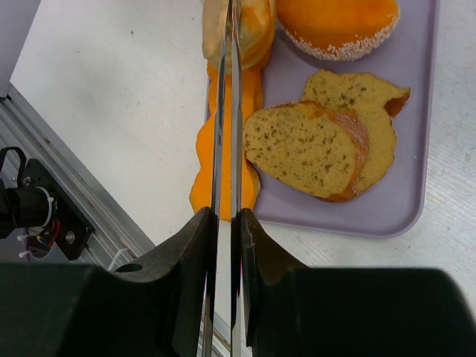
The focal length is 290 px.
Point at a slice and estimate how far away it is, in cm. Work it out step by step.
Position in the image: (311, 146)
Endpoints: (292, 186), (316, 102)
Apparent size = sqrt((316 - 292)**2 + (186 - 102)**2) = 87 px
Real size ~ 7.8 cm
Depth = focal length * real size / apparent size = 290 * 7.8 / 87 = 26.0 cm
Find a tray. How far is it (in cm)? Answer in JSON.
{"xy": [389, 208], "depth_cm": 25.8}
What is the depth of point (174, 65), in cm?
37.7
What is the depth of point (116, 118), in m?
0.422
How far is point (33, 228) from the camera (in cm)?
48.4
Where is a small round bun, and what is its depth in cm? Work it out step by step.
Position in the image: (332, 30)
Endpoints: (284, 30), (393, 30)
Apparent size = 393 - 284 = 109 px
Real size ~ 9.5 cm
Depth = focal length * real size / apparent size = 290 * 9.5 / 109 = 25.3 cm
